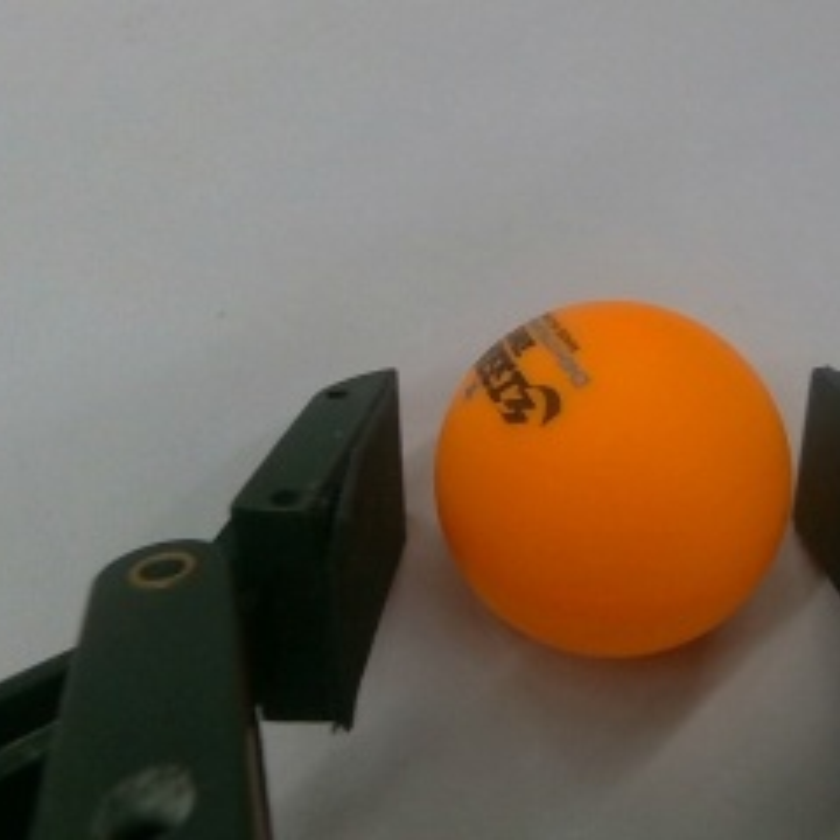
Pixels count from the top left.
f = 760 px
Tell me if the orange ball would slide into a 0.7 inches opening without touching the sides.
Answer:
no
Depth of the orange ball from the viewer, in inches? A rough figure will do. Say it as you would aloud.
Answer:
three inches
